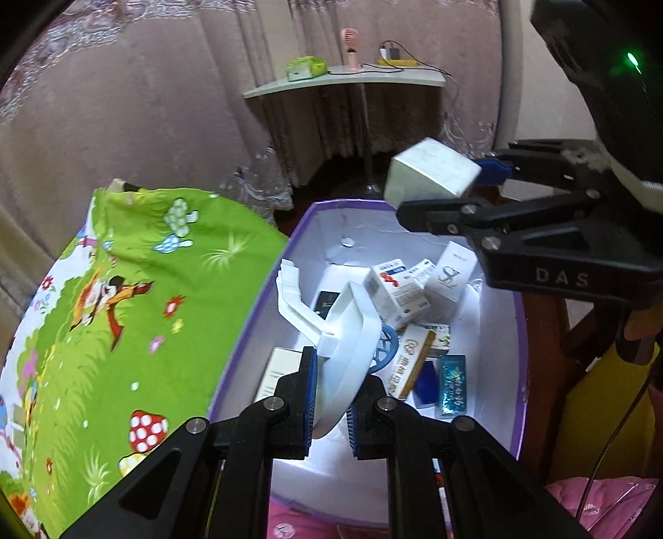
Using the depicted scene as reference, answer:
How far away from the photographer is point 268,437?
6.3 centimetres

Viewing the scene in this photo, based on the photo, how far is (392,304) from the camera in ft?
0.85

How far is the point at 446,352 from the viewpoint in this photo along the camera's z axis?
26.7 centimetres

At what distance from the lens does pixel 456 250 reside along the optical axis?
0.28 metres

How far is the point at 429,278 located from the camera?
10.56 inches

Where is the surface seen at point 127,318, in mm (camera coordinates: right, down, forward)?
(-270, 44, 267)

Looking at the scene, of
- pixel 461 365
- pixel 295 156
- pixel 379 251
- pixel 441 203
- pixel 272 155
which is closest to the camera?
pixel 441 203

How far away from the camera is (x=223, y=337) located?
0.730ft

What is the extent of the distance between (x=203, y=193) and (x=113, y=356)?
255 millimetres

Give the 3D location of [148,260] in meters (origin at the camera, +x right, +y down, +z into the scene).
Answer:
(-0.258, -0.037, 0.303)

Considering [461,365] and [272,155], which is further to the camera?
[272,155]

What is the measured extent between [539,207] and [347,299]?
0.290 feet

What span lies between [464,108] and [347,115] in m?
0.67

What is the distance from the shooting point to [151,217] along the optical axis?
32.2 centimetres

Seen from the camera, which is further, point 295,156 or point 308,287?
point 295,156

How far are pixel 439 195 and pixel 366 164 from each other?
1.18 metres

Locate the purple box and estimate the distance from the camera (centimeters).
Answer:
(518,406), 14.6 centimeters

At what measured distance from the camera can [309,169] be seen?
1.36 m
